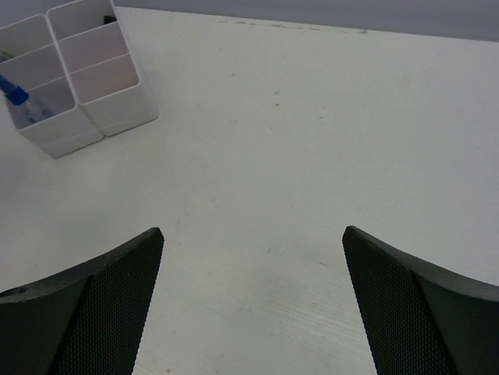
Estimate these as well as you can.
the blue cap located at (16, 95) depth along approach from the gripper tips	28.3 cm
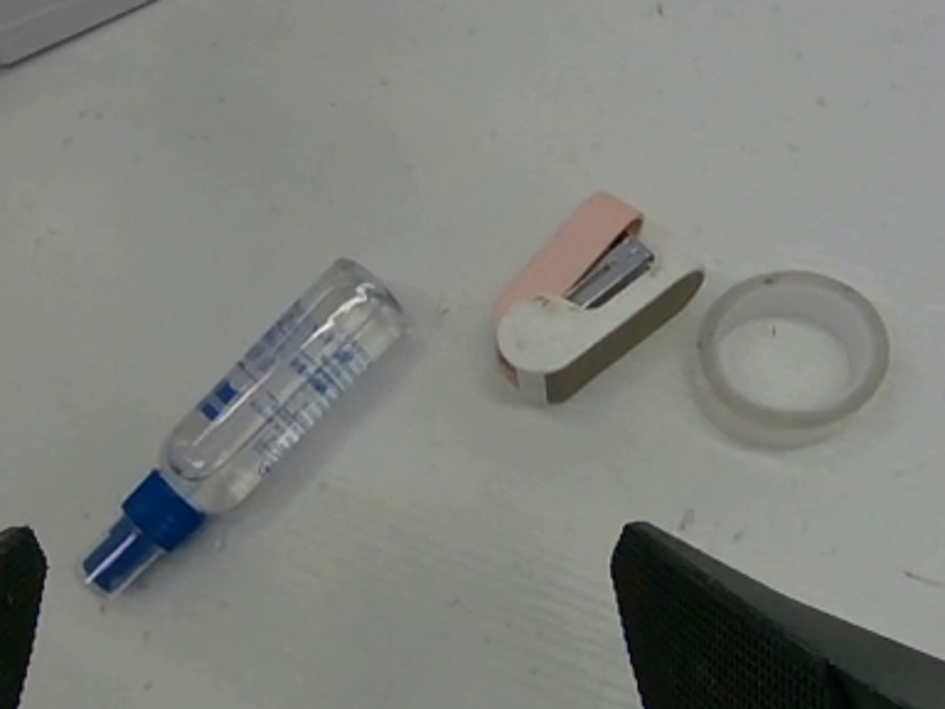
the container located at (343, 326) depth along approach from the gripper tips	13.7 cm
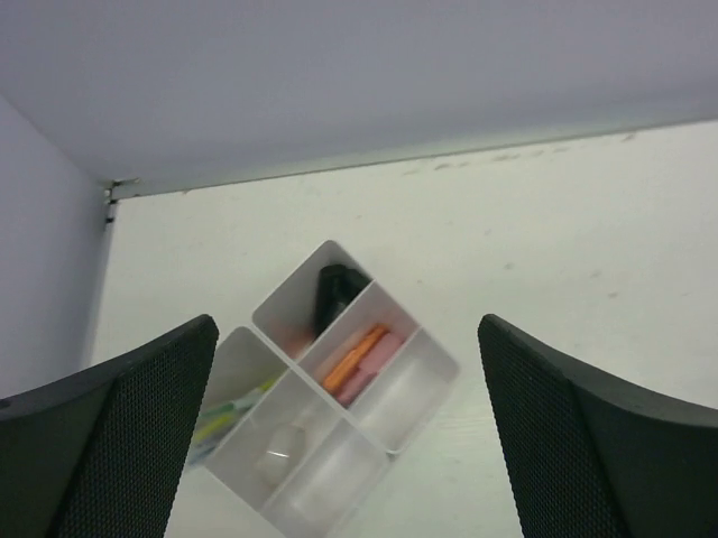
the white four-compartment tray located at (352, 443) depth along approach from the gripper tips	7.3 cm
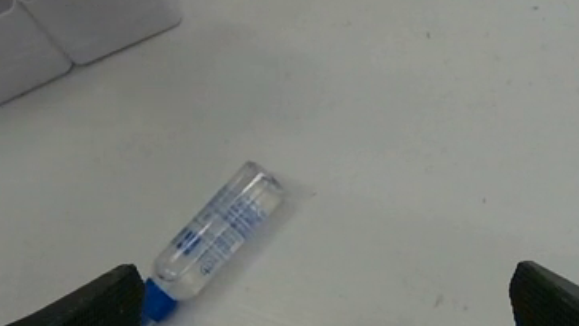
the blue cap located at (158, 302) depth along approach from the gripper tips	9.5 cm
